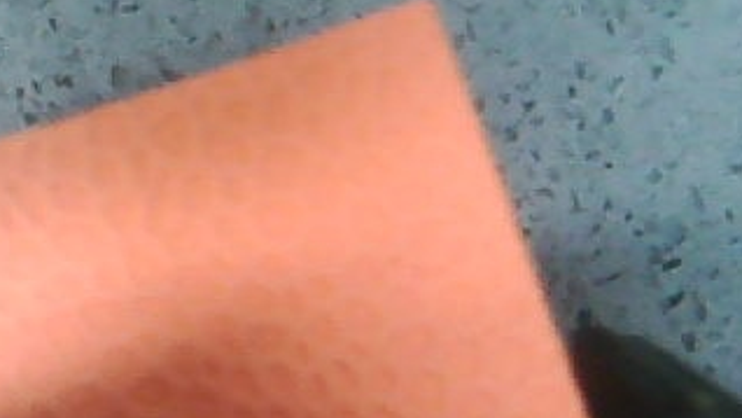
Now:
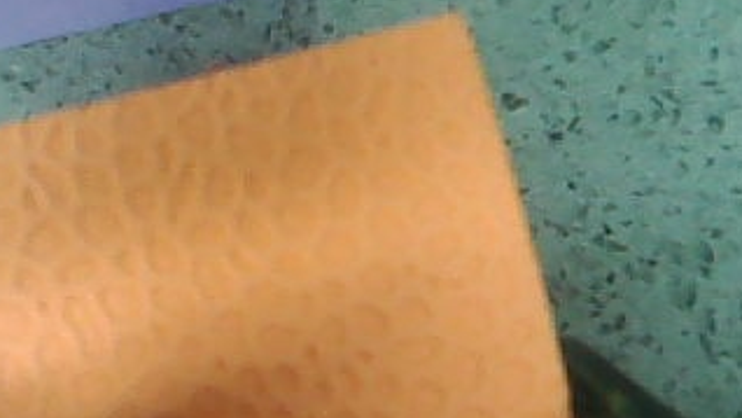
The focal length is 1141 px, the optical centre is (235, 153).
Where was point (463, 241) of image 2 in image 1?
moved
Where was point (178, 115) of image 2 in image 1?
moved
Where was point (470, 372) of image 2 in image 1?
moved
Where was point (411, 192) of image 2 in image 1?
moved
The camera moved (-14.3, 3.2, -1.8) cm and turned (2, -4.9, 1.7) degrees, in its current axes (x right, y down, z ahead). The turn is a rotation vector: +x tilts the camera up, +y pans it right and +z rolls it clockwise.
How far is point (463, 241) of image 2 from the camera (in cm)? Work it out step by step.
Same point in image 1: it moved, so can't triangulate
Depth: about 9.9 cm
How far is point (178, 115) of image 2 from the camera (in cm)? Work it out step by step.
Same point in image 1: it moved, so can't triangulate
Depth: about 9.8 cm
